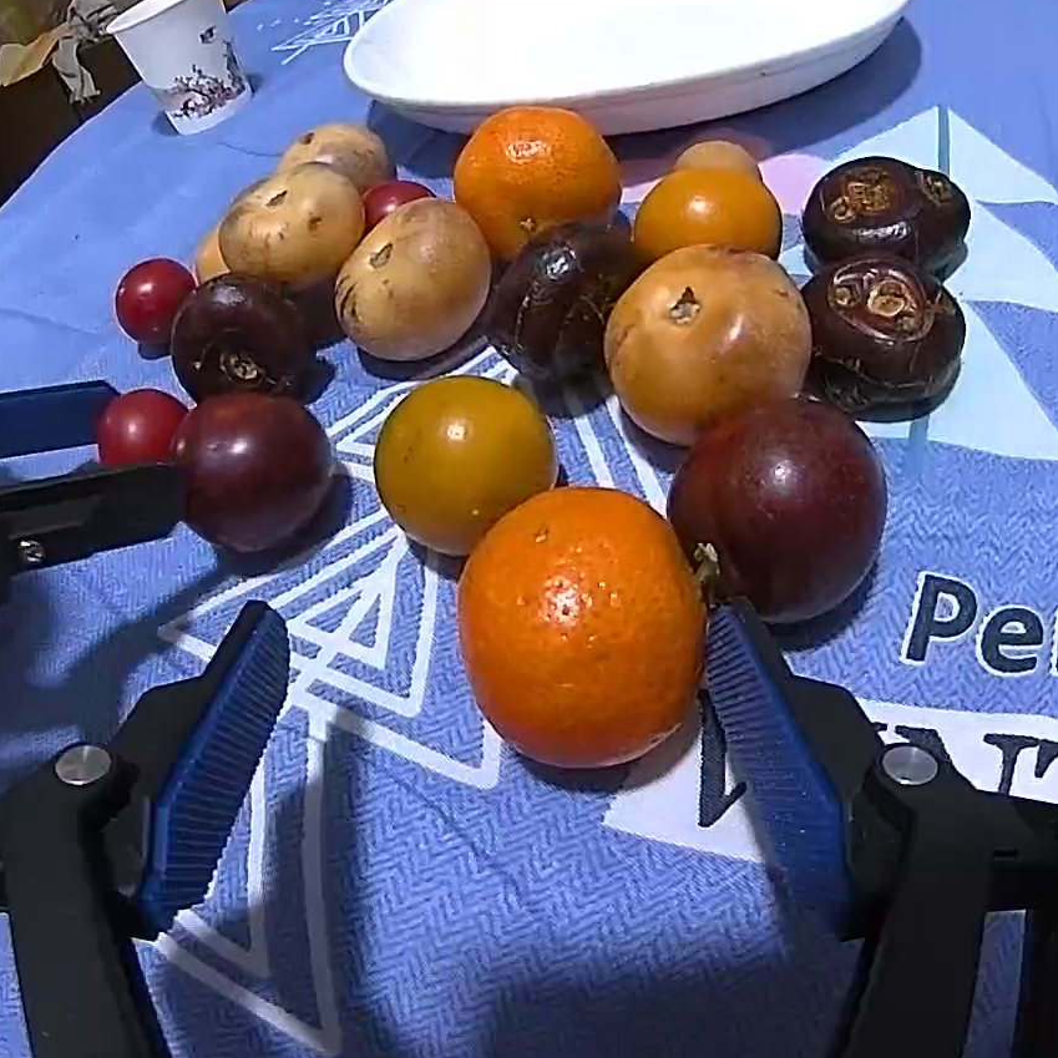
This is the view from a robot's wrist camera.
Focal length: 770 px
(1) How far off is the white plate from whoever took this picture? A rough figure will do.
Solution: 33cm
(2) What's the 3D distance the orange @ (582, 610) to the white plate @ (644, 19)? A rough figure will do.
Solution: 32cm
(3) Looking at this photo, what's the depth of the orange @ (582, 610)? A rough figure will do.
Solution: 11cm
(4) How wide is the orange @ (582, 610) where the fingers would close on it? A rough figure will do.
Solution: 4cm
